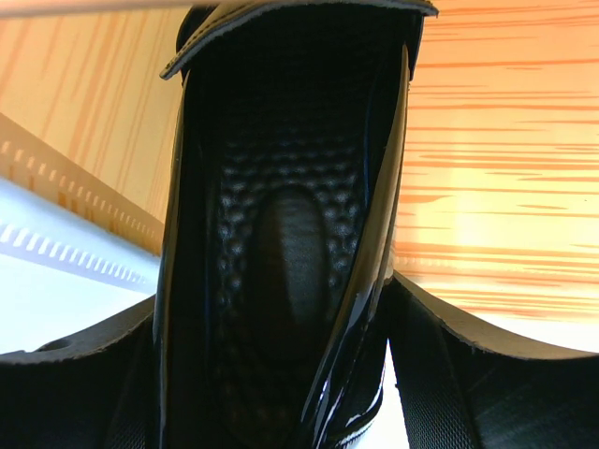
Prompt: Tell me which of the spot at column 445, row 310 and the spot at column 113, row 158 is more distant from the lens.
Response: the spot at column 113, row 158

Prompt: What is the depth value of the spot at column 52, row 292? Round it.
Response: Somewhere near 4 inches.

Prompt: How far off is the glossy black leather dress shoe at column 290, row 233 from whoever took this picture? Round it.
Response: It's 4 inches away.

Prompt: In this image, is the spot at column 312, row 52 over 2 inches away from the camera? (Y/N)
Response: Y

